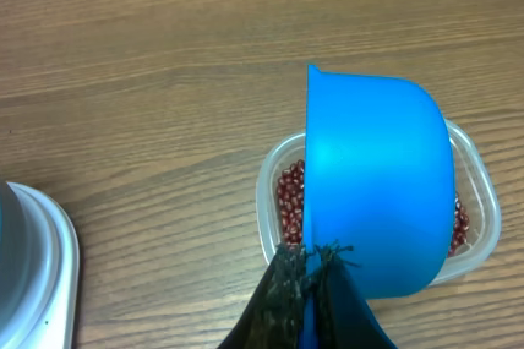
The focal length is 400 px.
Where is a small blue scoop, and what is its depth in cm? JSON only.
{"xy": [378, 169], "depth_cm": 10.9}
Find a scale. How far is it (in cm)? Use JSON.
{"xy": [39, 325], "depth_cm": 26.8}
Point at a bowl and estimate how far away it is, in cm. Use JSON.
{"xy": [471, 176], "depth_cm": 28.2}
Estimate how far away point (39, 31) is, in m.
0.413
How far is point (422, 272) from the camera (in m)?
0.111
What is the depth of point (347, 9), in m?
0.437
